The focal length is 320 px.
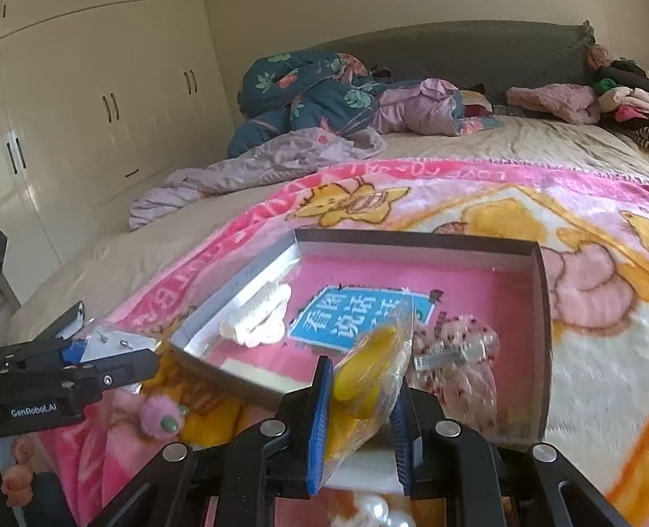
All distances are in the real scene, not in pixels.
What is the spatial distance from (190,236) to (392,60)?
1.760 metres

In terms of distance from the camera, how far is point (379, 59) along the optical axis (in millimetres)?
1768

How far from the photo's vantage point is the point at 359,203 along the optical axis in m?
0.552

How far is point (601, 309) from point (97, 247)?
4.339 feet

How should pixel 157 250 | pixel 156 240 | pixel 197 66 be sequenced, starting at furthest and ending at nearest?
pixel 197 66 > pixel 156 240 > pixel 157 250

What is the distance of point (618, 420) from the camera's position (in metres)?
0.128

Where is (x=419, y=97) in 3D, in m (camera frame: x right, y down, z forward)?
(0.355, -0.665, 1.112)

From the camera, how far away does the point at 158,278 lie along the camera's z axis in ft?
1.640

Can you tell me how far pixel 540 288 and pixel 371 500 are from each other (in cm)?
21.6

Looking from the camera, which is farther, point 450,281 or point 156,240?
point 156,240

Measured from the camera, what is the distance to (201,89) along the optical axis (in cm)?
239.4

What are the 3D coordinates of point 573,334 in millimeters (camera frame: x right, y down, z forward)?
(210, 57, 207)

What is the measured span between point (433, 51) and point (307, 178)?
1.590 metres

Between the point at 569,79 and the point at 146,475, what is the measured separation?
2116 millimetres

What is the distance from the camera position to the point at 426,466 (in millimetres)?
61

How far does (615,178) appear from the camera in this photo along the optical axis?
47.0cm

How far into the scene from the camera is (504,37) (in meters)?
1.311

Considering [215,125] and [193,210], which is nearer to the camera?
[193,210]

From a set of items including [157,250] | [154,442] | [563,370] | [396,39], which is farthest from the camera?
[396,39]

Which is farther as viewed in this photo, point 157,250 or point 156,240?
point 156,240

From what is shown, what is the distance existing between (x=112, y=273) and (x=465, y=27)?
2.098 meters

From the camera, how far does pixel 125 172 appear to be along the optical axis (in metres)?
1.953

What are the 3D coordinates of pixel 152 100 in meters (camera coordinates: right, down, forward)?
(-1.359, -1.275, 1.999)
